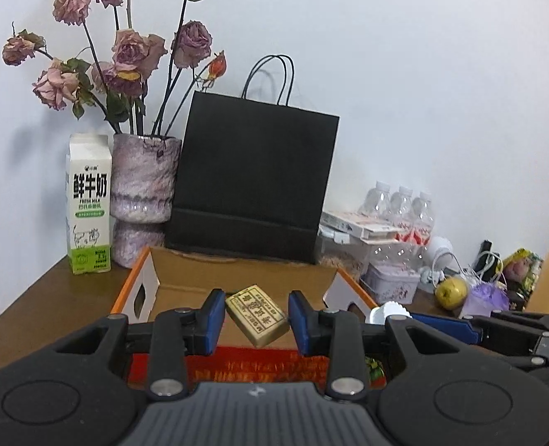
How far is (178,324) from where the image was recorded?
0.09m

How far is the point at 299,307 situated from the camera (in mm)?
124

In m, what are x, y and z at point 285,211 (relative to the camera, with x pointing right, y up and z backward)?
(0.019, 0.020, -0.525)

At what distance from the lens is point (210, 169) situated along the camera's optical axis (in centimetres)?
49.5

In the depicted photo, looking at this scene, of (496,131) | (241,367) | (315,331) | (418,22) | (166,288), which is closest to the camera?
(315,331)

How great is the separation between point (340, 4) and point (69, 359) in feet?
2.38

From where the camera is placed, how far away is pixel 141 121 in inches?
17.71

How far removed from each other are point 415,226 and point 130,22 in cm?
69.4

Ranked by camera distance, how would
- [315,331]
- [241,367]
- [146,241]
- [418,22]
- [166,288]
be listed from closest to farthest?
[315,331], [241,367], [166,288], [146,241], [418,22]

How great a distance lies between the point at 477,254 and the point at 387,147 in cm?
44.1

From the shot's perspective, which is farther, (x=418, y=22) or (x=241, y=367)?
(x=418, y=22)

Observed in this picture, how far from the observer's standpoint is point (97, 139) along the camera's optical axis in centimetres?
43.8

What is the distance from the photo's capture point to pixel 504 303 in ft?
1.62

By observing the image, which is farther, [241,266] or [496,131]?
[496,131]

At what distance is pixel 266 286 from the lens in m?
0.51

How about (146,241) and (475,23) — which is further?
(475,23)

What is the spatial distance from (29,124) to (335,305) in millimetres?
742

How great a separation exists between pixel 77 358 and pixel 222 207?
1.501ft

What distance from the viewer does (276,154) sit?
19.74 inches

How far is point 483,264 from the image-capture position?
718 mm

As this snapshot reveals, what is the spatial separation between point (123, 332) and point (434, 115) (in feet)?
2.47

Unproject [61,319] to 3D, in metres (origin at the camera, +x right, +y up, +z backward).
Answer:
(-0.281, -0.129, -0.325)

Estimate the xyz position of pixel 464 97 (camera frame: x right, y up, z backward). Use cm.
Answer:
(48.6, 31.4, -62.8)
